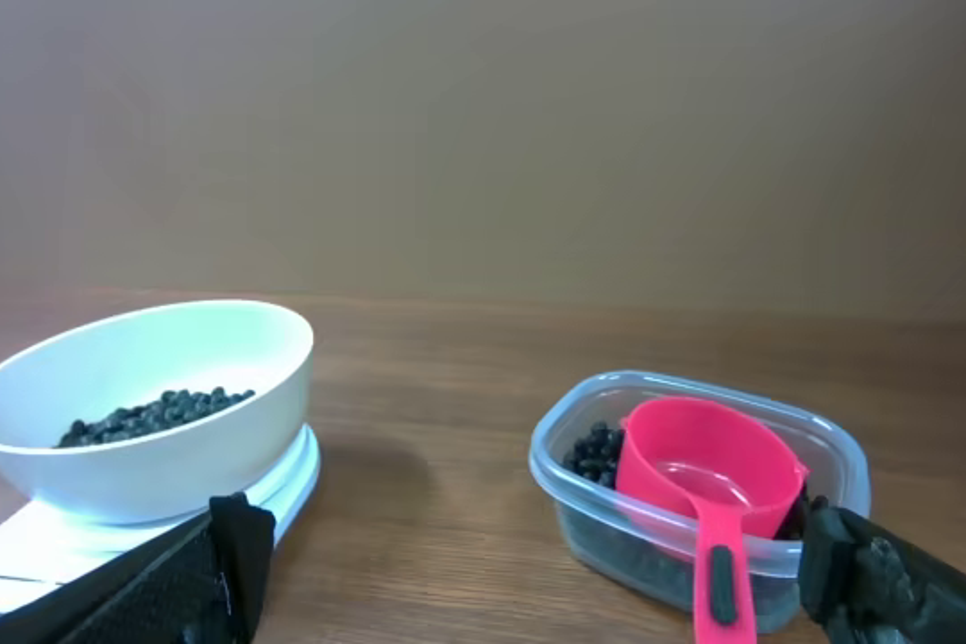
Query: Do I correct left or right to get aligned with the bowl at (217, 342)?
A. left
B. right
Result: A
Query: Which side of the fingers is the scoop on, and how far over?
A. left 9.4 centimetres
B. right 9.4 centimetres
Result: B
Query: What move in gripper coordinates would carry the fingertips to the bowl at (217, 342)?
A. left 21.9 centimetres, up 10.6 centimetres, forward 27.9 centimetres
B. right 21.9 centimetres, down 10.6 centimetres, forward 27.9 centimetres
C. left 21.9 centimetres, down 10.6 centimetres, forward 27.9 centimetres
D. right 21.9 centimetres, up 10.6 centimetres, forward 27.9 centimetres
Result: C
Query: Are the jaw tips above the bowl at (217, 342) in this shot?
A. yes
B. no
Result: B
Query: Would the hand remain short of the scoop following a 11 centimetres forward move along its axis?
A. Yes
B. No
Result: A
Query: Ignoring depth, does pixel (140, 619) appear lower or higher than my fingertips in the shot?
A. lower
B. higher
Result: A
